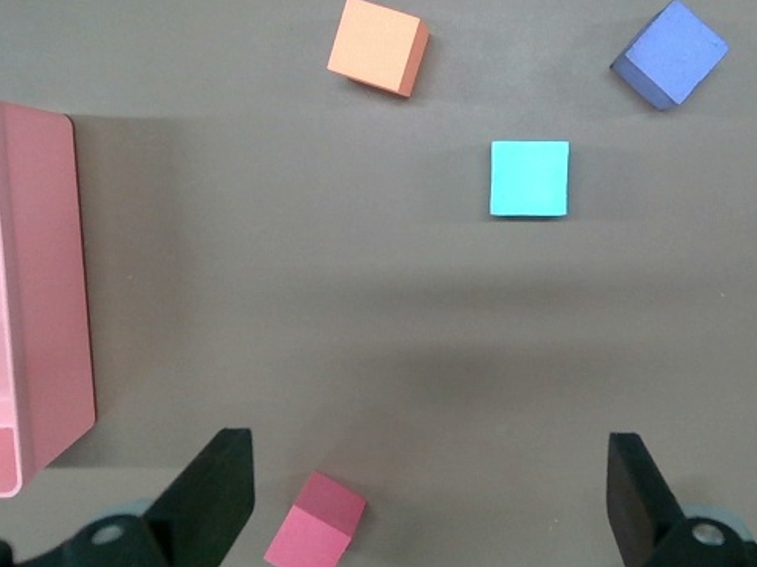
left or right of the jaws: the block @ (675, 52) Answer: right
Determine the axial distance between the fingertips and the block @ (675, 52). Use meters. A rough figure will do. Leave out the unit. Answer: 0.32
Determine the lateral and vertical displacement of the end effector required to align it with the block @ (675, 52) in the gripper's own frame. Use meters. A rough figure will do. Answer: 0.17 to the right, 0.16 up
